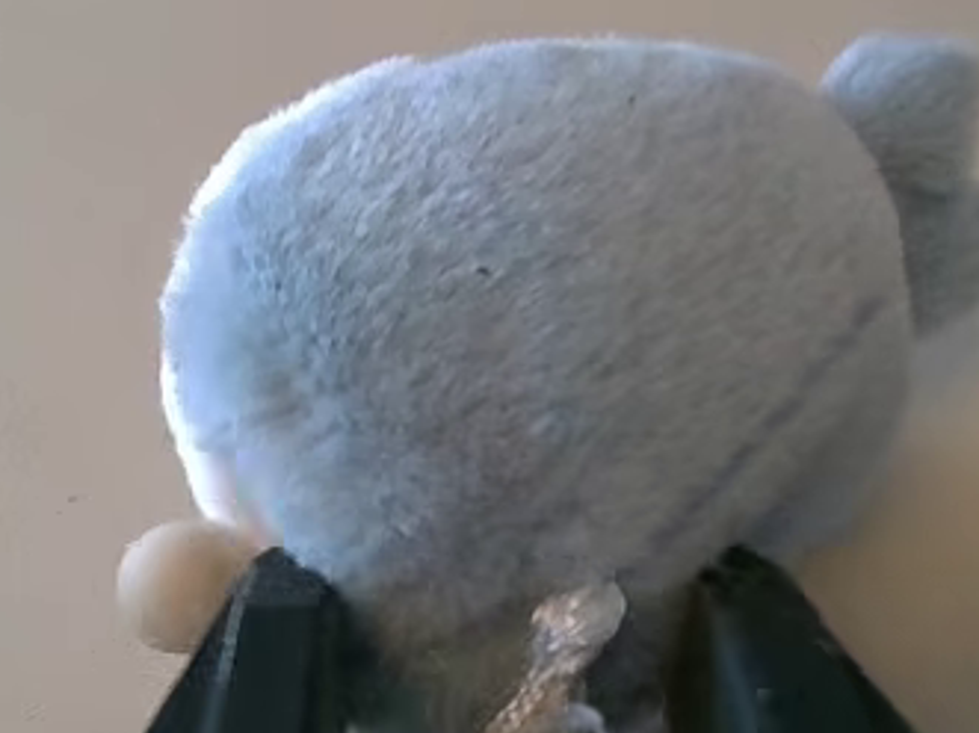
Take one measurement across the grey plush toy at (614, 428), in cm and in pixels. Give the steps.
Actual span ~ 6.1 cm
Edges: (547, 41), (659, 682)
Span in the image = sqrt((659 - 547)**2 + (682 - 41)**2) = 651 px
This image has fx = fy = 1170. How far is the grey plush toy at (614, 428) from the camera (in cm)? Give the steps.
Distance = focal length * actual span / span in the image = 1170 * 6.1 / 651 = 11.0 cm
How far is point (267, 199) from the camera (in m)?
0.109
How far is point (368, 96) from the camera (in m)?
0.110
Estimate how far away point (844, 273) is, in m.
0.108
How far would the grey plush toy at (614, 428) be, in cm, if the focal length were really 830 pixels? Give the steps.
Distance = focal length * actual span / span in the image = 830 * 6.1 / 651 = 7.8 cm
